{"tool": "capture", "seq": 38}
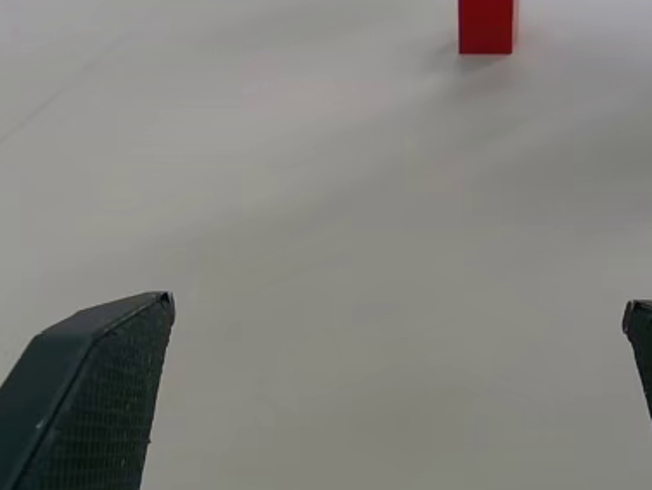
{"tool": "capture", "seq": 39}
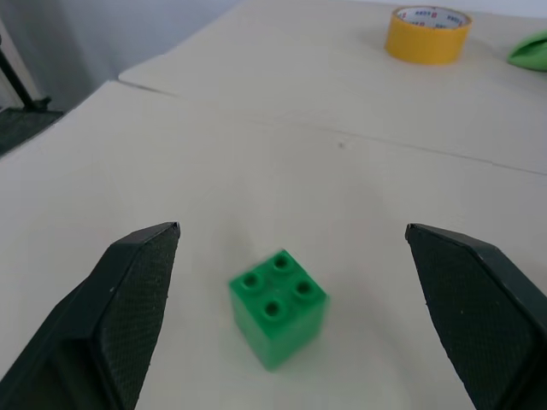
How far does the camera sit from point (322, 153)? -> about 0.253 metres
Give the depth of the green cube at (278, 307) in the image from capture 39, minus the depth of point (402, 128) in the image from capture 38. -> -0.236 metres
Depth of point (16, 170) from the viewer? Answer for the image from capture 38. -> about 0.414 metres
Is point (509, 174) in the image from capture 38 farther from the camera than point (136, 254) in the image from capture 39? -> yes
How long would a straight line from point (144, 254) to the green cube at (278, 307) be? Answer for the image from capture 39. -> about 0.071 metres
